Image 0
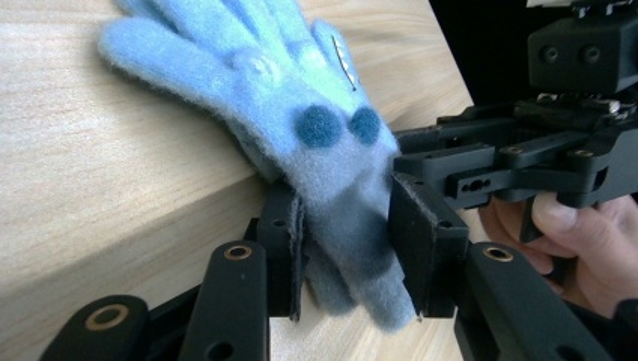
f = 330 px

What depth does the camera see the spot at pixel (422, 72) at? approx. 0.276 m
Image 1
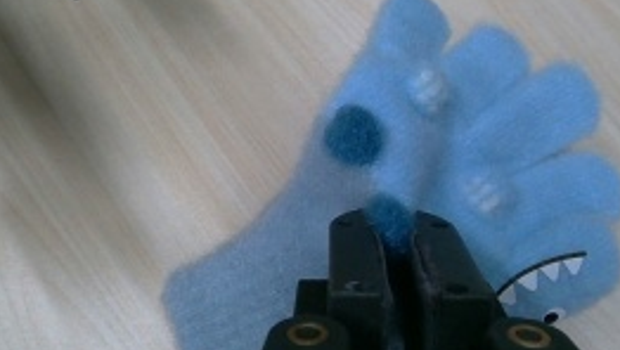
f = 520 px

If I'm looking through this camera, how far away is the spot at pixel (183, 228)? approx. 0.178 m
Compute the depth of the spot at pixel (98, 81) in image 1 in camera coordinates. approx. 0.200 m
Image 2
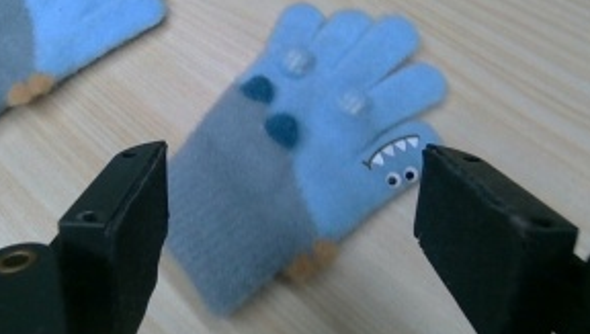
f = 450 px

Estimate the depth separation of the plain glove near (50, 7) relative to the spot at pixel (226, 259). approx. 0.039 m
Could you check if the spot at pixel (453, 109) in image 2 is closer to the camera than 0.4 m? yes
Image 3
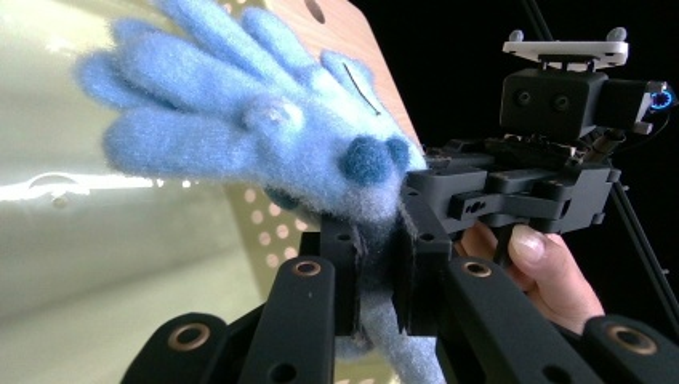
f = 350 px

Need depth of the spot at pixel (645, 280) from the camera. approx. 1.203 m
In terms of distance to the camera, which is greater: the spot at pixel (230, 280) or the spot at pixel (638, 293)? the spot at pixel (638, 293)
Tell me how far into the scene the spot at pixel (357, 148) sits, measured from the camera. approx. 0.090 m
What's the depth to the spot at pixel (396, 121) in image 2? approx. 0.176 m
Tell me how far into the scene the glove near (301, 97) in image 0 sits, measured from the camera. approx. 0.083 m
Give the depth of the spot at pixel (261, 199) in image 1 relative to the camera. approx. 0.178 m
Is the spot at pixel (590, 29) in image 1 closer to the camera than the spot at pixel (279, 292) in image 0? no
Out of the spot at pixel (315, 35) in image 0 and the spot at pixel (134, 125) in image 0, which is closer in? the spot at pixel (134, 125) in image 0
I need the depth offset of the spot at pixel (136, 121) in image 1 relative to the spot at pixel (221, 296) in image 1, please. approx. 0.027 m
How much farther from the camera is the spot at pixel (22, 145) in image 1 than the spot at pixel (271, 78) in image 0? 0.115 m
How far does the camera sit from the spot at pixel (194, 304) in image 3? approx. 0.196 m
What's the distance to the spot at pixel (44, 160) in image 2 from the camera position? approx. 0.173 m
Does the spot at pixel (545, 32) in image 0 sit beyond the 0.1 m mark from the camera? yes
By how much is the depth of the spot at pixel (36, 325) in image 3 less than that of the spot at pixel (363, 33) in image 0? 0.067 m
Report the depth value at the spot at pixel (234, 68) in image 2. approx. 0.191 m
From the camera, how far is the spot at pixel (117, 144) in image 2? approx. 0.177 m
